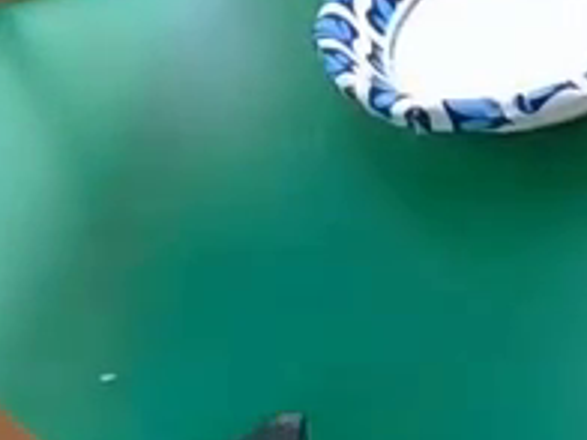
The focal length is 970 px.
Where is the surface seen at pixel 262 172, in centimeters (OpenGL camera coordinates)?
(-1.3, 2.2, -46.3)

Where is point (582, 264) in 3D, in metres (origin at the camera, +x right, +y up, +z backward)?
(0.108, -0.017, -0.355)

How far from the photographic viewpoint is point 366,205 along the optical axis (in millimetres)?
421

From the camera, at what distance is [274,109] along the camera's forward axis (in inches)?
19.37

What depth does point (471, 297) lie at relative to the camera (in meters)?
0.366

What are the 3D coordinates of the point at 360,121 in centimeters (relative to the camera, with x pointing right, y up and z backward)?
(3.3, 4.6, -45.9)

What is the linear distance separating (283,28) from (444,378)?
0.836ft

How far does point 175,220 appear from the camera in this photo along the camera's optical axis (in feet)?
1.522

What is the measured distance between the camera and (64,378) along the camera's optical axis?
42.3 centimetres

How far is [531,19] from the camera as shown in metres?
0.445

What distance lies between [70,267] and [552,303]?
9.24 inches

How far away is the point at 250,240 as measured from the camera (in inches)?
17.08

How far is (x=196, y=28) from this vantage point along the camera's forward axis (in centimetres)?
57.3

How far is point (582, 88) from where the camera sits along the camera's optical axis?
1.111ft
